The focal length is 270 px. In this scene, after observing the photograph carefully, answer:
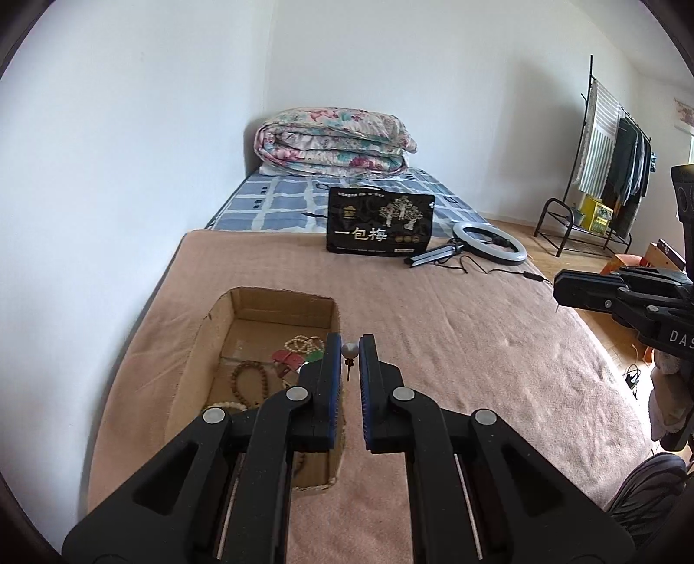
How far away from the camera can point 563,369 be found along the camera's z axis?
0.36 metres

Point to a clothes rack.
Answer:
(607, 165)

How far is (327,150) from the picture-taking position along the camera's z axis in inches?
43.73

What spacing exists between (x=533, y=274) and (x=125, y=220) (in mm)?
934

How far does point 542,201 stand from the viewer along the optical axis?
1871 mm

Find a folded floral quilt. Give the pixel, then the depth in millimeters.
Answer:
(334,141), 1093 millimeters

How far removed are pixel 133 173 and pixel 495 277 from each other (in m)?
0.80

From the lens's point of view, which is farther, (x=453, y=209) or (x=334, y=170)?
(x=334, y=170)

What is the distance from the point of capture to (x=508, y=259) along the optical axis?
642 mm

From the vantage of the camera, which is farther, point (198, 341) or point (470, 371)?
point (470, 371)

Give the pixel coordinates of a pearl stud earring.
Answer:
(350, 349)

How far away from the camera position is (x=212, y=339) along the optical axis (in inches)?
12.58

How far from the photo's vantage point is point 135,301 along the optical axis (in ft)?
1.18

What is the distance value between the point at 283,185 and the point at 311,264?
60.7 cm

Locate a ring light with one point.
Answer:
[488,243]

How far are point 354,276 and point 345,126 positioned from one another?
0.81 m

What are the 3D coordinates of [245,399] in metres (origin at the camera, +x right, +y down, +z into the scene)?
(-0.127, 0.155, 0.288)

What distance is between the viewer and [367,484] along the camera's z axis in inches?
8.82

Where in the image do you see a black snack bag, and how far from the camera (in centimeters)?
(380, 219), 56.8 centimeters

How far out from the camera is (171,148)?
1.440 ft

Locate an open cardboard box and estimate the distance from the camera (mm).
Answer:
(278, 306), 387 mm

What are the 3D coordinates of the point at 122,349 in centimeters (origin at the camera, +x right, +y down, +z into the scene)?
(-36.7, 12.3, 30.8)

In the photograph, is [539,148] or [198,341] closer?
[198,341]
